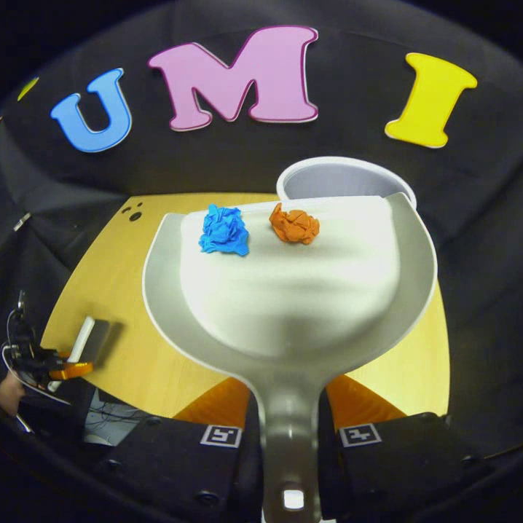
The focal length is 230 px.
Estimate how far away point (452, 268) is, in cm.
58.7
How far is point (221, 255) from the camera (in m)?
0.185
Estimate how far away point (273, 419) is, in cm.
8.5
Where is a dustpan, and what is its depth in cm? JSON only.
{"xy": [293, 297], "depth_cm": 16.6}
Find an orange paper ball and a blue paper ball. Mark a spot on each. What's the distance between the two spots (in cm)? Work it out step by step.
Orange paper ball: pixel (294, 224), depth ≈ 17.9 cm
Blue paper ball: pixel (223, 230), depth ≈ 18.3 cm
Gap in the image plane ≈ 5.8 cm
Depth gap = 18.3 - 17.9 = 0.4 cm
Distance = √(gap in the image plane² + depth gap²) = √(5.8² + 0.4²) = 5.8 cm
